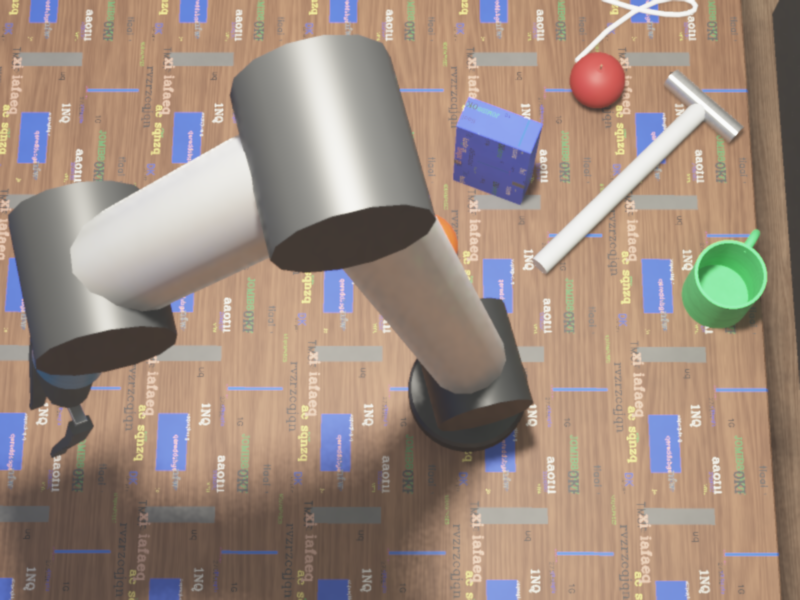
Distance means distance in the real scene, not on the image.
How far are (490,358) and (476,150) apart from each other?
0.33 metres

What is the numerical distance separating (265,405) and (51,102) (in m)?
0.48

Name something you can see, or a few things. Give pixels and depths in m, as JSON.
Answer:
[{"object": "hammer", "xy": [643, 164], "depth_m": 1.774}, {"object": "box", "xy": [495, 150], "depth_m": 1.657}]

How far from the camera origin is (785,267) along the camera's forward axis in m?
2.71

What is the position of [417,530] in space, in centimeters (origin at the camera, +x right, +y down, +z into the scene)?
(2.0, 26.6, 167.8)

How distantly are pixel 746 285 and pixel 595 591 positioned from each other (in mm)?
410

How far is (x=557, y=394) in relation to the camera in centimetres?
172.1

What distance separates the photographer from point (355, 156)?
868 mm

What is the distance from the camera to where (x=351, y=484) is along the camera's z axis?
1693 millimetres

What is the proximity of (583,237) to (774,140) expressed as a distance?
3.777 feet

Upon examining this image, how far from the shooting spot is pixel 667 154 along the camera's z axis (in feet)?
5.87

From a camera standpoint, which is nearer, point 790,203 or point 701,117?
point 701,117

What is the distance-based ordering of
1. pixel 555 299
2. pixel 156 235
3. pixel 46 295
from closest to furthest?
pixel 156 235 → pixel 46 295 → pixel 555 299

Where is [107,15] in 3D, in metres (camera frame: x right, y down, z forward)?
(-0.375, -0.365, 1.867)

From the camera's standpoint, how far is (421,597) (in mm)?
1656

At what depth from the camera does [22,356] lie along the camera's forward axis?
5.711 ft

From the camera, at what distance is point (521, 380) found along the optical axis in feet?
5.08

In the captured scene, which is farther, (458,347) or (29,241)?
(458,347)
